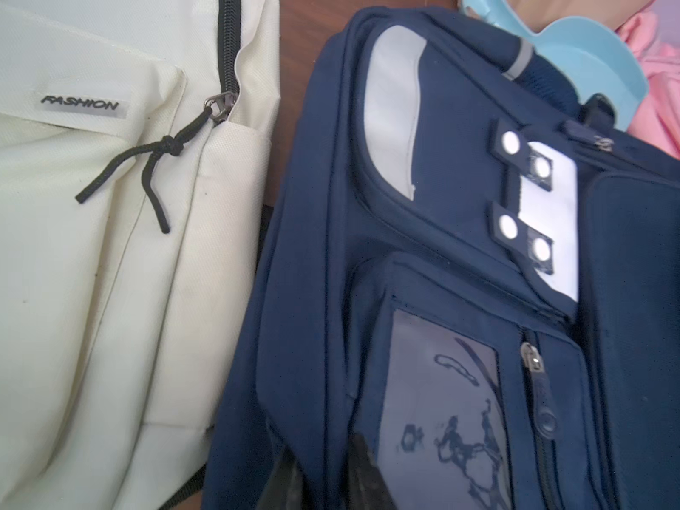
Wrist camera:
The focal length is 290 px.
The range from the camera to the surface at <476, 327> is 5.7 inches.
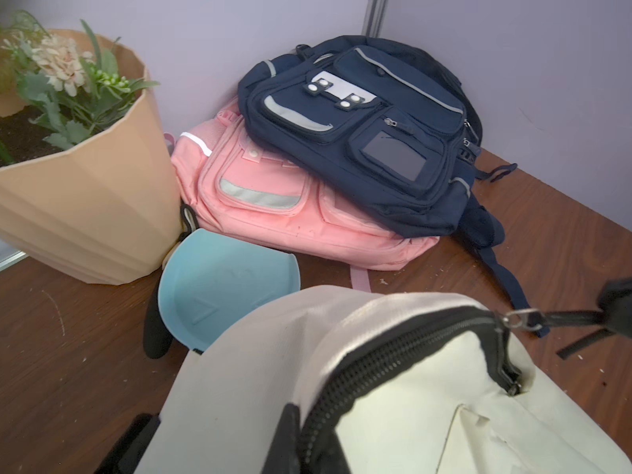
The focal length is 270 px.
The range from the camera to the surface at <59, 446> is 8.9 inches.
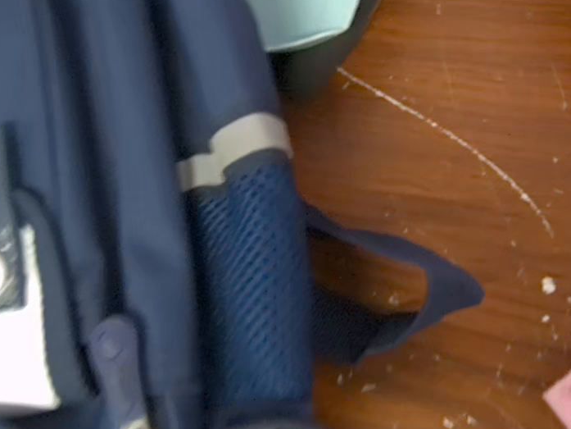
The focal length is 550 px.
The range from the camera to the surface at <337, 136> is 9.0 inches.
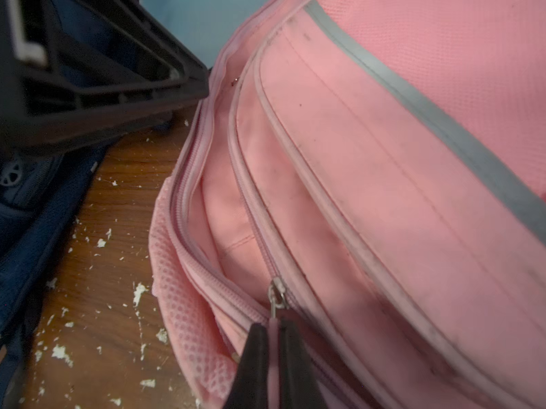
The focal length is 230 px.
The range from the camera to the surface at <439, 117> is 3.8 inches.
